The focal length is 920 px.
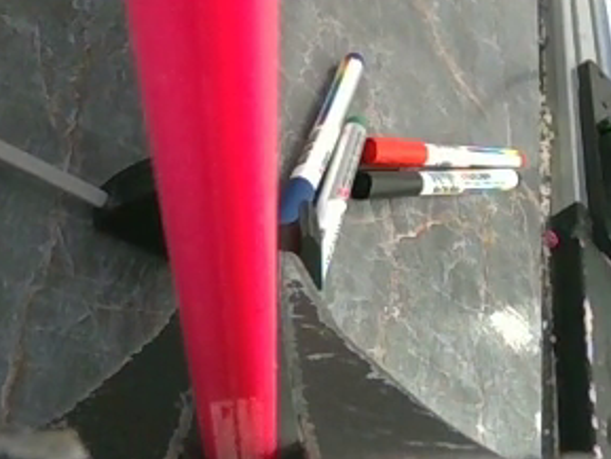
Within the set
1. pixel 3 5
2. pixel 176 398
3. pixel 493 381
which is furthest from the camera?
pixel 493 381

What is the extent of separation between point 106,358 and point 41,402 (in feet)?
0.080

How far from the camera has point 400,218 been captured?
14.83 inches

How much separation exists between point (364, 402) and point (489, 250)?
341mm

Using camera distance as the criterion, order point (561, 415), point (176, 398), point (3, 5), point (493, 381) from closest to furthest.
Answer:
point (176, 398)
point (3, 5)
point (493, 381)
point (561, 415)

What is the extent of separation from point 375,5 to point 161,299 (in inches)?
9.90

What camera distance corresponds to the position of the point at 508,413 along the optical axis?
0.371 metres

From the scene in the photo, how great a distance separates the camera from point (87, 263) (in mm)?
246

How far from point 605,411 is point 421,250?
0.414 ft

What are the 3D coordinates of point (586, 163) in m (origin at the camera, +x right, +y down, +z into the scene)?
(0.168, -0.040, 0.557)

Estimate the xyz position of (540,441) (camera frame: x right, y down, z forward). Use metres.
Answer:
(0.093, 0.084, 0.378)

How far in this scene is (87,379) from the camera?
0.229 meters

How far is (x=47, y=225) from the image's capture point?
24.1 cm

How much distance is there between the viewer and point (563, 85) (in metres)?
0.611

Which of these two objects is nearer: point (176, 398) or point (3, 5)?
point (176, 398)

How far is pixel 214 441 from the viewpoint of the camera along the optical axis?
0.081 metres

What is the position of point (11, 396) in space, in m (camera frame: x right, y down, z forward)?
(-0.068, 0.038, 0.212)

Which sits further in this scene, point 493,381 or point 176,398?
point 493,381

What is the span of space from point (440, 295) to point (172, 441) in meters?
0.300

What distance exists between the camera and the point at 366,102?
0.404 m

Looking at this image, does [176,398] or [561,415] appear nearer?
[176,398]

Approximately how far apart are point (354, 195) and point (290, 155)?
0.033m

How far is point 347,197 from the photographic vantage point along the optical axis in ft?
1.127
